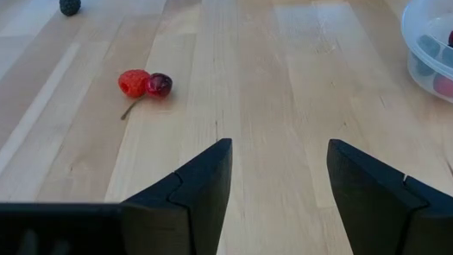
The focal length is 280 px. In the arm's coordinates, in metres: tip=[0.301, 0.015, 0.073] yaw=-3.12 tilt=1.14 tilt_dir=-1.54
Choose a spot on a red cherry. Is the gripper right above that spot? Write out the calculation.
Red cherry: pixel (159, 83)
Spot straight below the gripper: (278, 231)
Offset right in the picture ≈ -0.095 m
Offset up in the picture ≈ 0.115 m
Picture right, in the arm's axes = (cos(yaw), sin(yaw)) = (cos(-3.12), sin(-3.12)) = (-1.000, -0.022)
Picture up, in the arm's axes = (-sin(yaw), cos(yaw)) = (0.022, -1.000)
Move = offset right * picture right + offset up * picture up = -0.095 * (-1.000, -0.022) + 0.115 * (0.022, -1.000) = (0.098, -0.113) m
Target = tip + move = (0.301, 0.015) + (0.098, -0.113) = (0.399, -0.098) m
Distance to move = sqrt(0.098^2 + (-0.113)^2) = 0.150 m
Lined up (within 0.02 m)? 0.150 >= 0.02, so no
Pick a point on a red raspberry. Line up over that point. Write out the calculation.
Red raspberry: pixel (134, 78)
Spot straight below the gripper: (278, 231)
Offset right in the picture ≈ -0.117 m
Offset up in the picture ≈ 0.121 m
Picture right, in the arm's axes = (cos(yaw), sin(yaw)) = (cos(-3.12), sin(-3.12)) = (-1.000, -0.022)
Picture up, in the arm's axes = (-sin(yaw), cos(yaw)) = (0.022, -1.000)
Move = offset right * picture right + offset up * picture up = -0.117 * (-1.000, -0.022) + 0.121 * (0.022, -1.000) = (0.120, -0.118) m
Target = tip + move = (0.301, 0.015) + (0.120, -0.118) = (0.421, -0.103) m
Distance to move = sqrt(0.120^2 + (-0.118)^2) = 0.168 m
Lined up already (within 0.02 m)? 0.168 >= 0.02, so no
